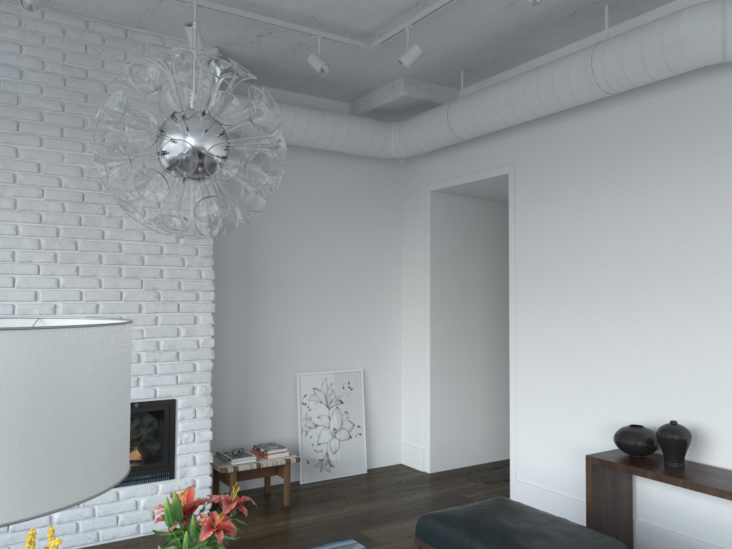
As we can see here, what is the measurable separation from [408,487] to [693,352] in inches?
97.6

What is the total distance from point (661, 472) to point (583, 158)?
2003 millimetres

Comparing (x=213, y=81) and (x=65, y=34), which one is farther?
(x=65, y=34)

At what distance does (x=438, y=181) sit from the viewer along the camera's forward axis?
17.9ft

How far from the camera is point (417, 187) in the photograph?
569 centimetres

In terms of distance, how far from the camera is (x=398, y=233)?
230 inches

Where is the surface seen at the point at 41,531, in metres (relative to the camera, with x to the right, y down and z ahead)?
(-1.88, 1.49, 3.67)

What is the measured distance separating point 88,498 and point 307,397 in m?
4.58

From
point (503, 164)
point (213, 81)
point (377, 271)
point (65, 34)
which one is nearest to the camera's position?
point (213, 81)

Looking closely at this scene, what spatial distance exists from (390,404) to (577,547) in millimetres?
3132

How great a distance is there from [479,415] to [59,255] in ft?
12.3

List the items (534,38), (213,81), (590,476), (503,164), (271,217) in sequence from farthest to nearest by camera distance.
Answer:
(271,217) → (503,164) → (534,38) → (590,476) → (213,81)

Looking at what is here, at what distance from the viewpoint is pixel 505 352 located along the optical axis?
5.98m

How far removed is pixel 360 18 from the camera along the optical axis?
3.91m

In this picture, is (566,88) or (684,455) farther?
(566,88)

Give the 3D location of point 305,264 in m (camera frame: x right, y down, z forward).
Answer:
(-0.51, -0.08, 5.32)

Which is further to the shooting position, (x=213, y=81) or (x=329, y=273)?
(x=329, y=273)

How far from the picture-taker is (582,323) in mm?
4149

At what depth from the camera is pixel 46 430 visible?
2.24ft

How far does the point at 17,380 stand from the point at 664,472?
3328mm

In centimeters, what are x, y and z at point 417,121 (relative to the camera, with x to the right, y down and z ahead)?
(41, -120, 499)

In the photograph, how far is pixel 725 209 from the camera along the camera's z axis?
3.38 meters

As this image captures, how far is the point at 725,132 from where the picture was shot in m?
3.39
